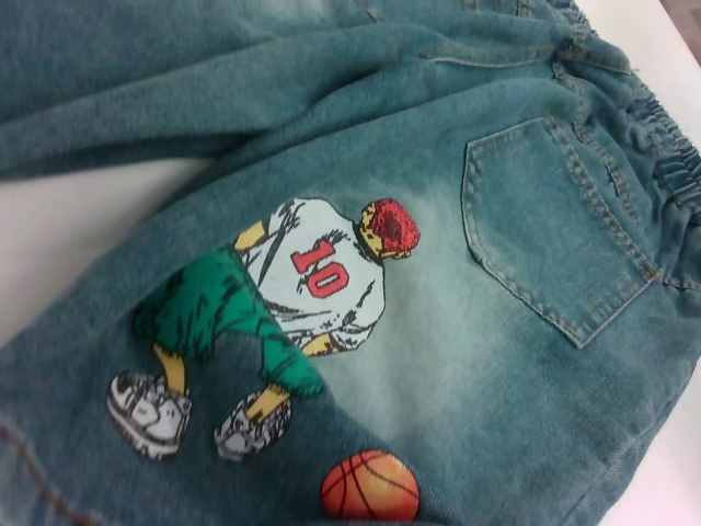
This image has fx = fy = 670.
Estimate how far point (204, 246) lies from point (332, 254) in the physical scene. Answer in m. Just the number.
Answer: 0.059
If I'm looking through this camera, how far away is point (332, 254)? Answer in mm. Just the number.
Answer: 247
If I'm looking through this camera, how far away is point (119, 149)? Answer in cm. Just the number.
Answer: 20.0
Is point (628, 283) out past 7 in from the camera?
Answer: yes
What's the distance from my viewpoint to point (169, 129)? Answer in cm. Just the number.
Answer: 20.6
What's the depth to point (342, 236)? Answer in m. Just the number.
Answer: 0.255
